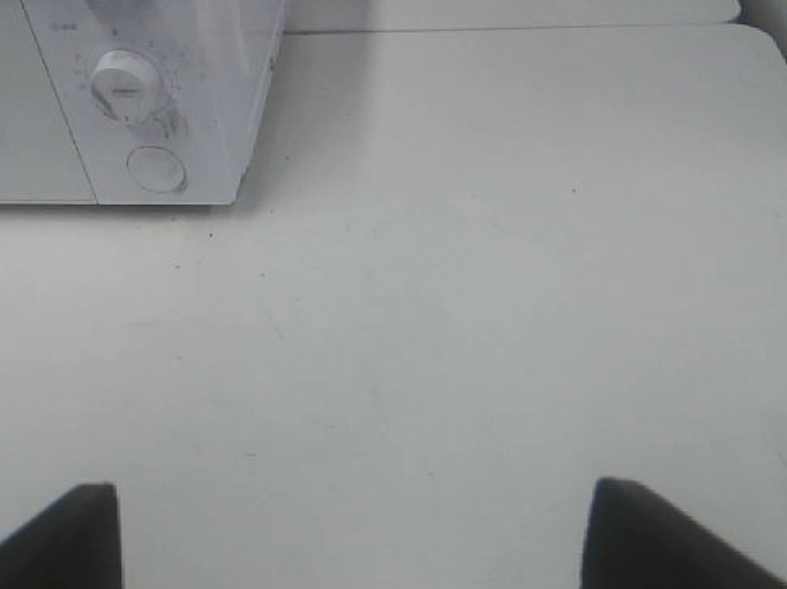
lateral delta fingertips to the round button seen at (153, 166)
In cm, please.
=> Left by 11.5 cm
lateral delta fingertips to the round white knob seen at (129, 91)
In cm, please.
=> Left by 11.5 cm
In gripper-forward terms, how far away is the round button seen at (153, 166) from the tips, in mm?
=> 413 mm
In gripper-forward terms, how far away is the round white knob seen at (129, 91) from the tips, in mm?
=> 369 mm
